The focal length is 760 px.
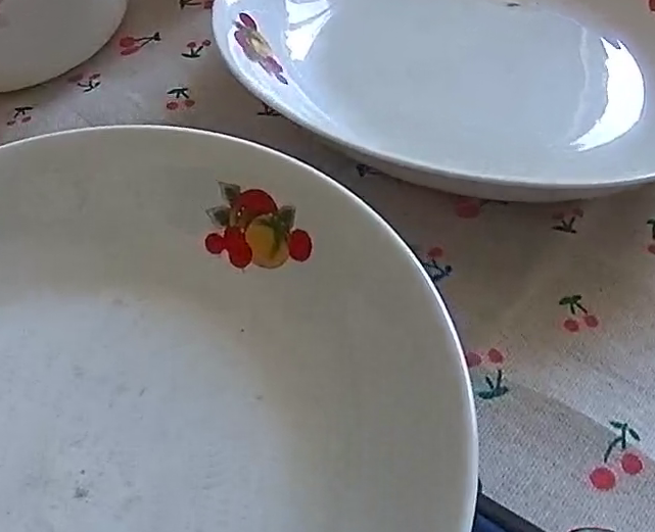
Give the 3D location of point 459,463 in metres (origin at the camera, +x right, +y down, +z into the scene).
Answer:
(0.024, 0.034, 0.130)

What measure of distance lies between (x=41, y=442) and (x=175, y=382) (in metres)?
0.035

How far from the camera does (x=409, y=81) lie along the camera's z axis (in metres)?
0.255

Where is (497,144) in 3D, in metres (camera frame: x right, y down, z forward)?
(0.053, -0.038, 0.232)

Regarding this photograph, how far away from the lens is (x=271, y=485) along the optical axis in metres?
0.157

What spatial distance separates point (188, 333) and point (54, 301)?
0.127ft

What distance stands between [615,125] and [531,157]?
0.036 m

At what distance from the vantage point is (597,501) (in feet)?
0.514

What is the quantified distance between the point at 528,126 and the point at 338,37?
0.079m

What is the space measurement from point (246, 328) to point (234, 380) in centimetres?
1.4

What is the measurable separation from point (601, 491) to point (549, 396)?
26mm

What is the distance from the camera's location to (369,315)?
164mm

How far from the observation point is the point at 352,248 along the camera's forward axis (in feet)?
0.558

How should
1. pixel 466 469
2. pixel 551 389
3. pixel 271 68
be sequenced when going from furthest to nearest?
pixel 271 68 > pixel 551 389 > pixel 466 469

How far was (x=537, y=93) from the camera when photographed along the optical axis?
249mm

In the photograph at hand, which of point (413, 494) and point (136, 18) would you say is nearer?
point (413, 494)

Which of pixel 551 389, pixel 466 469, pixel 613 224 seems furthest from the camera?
pixel 613 224

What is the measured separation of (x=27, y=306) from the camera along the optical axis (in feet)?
0.624

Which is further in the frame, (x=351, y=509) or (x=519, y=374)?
(x=519, y=374)

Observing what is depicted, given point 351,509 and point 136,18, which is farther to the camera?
point 136,18

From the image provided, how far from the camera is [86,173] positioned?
196mm

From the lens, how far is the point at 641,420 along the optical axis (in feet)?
0.555

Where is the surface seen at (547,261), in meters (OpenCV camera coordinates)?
(0.060, -0.002, 0.201)
